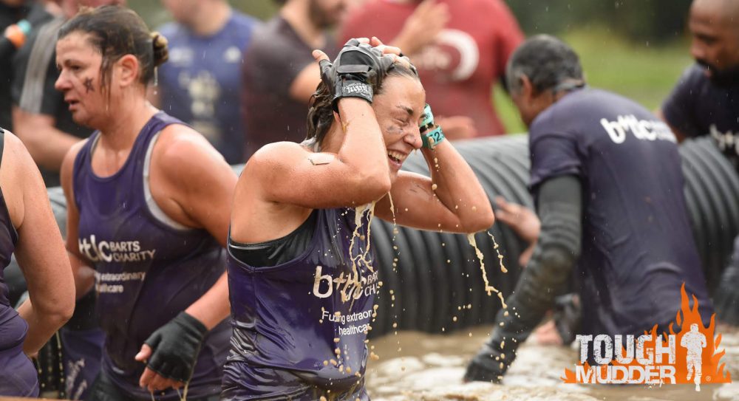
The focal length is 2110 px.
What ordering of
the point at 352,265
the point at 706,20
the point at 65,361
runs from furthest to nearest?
the point at 706,20 > the point at 65,361 > the point at 352,265

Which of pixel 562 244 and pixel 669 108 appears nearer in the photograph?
pixel 562 244

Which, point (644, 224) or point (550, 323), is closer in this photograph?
point (644, 224)

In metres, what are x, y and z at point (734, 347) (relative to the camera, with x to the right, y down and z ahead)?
(2.11, 0.85, 12.18)

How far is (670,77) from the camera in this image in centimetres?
4306

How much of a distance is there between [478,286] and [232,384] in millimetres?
6586

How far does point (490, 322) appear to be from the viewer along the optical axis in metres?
13.8

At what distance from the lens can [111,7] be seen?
28.6 feet

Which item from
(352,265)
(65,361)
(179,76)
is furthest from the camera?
(179,76)

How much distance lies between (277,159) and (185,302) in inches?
76.3

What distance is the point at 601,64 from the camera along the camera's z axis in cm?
4697

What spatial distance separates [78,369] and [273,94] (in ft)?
17.0

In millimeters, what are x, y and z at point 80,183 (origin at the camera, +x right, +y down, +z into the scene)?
(-1188, -70, 8680)

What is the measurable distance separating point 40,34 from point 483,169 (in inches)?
131

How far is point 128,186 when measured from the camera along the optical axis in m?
8.31

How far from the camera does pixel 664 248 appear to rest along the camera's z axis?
10.2 meters

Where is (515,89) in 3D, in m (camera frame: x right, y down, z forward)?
(0.76, -0.58, 11.02)

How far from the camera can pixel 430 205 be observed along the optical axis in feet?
25.7

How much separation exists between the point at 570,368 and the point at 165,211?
4.03 m

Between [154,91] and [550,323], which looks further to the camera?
[154,91]

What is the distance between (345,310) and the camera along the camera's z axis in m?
7.04

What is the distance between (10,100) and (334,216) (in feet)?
21.2

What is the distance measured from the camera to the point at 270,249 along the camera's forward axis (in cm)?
676
